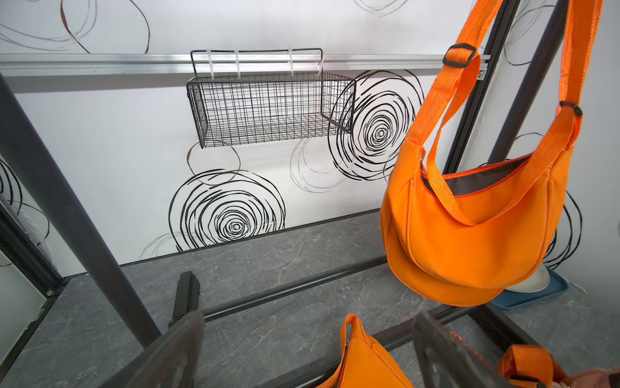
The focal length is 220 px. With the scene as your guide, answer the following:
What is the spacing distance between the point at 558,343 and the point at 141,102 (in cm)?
91.2

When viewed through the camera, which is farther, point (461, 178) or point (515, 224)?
point (461, 178)

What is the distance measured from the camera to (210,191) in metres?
0.576

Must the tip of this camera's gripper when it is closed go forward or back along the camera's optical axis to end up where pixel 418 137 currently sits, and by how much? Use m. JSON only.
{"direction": "forward", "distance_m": 0.185}

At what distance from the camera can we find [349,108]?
566mm

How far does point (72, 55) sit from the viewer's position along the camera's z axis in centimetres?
36.7

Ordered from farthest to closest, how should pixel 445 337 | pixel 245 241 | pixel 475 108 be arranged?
pixel 475 108, pixel 245 241, pixel 445 337

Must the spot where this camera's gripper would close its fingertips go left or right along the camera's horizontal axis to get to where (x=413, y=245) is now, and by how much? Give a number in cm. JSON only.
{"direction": "right", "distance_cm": 15.7}

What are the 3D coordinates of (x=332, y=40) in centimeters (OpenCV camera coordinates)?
(5.5, -33.1, 49.1)

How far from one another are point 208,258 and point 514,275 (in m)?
0.604

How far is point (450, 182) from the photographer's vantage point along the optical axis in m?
0.377

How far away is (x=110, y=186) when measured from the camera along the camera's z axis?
19.51 inches

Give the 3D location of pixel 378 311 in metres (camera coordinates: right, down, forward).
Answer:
(0.146, 0.223, 0.447)

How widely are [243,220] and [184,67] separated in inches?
14.98

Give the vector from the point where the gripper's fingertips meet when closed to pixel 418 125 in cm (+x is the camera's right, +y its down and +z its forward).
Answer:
(14.1, -13.6, 18.2)

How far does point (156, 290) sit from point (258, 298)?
0.238 metres

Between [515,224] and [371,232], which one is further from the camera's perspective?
[371,232]

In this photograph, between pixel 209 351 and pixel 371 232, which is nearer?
pixel 209 351

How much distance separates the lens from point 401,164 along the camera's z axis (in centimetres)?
30.3

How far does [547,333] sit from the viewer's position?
1.350ft

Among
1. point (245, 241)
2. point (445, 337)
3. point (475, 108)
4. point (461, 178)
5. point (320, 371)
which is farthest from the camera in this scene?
point (475, 108)

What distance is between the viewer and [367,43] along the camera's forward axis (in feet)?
1.696

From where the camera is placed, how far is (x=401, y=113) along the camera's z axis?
644 millimetres

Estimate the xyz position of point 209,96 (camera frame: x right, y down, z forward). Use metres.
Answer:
(-0.201, -0.192, 0.442)

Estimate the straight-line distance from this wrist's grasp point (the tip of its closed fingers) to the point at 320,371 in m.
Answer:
0.315

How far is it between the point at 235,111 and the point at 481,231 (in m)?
0.501

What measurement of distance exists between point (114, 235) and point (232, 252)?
0.293m
